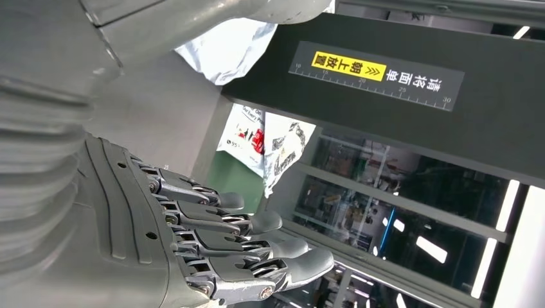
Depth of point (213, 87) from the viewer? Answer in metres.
~0.371m
